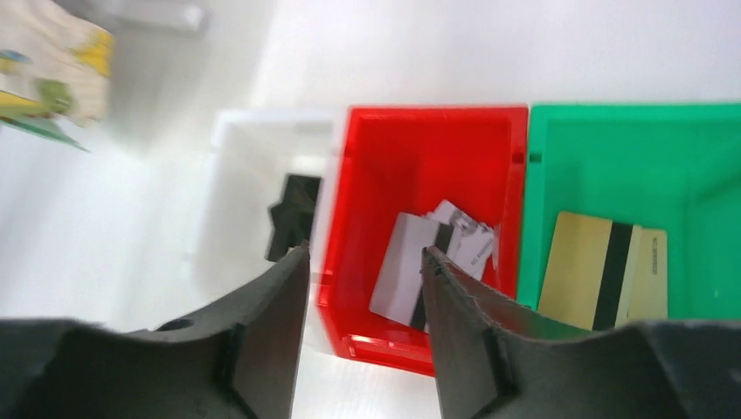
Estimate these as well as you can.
Q: State the lateral offset of the green bin at (636,165) with respect to the gripper tips. [cm] Roughly is fine.
A: 19 centimeters to the right
Q: how far to the red bin at (425,156) from the fingertips
[cm] Roughly is fine.
A: about 18 centimeters
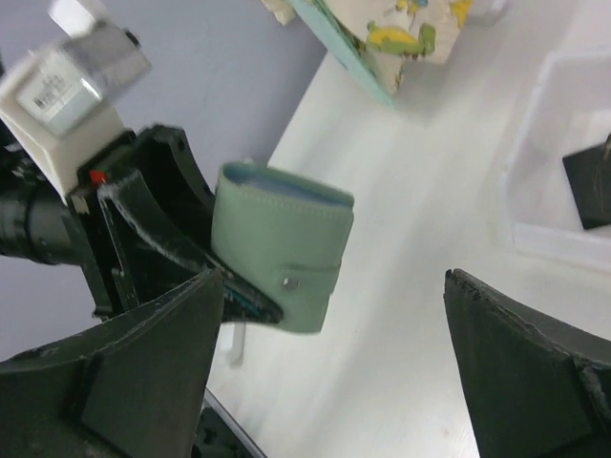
Q: State the lateral offset of the white bin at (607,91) with respect to the gripper tips. [cm] Roughly is fine.
A: 25 centimeters to the right
Q: how far to the black card from the fingertips
[cm] Roughly is fine.
A: about 35 centimeters
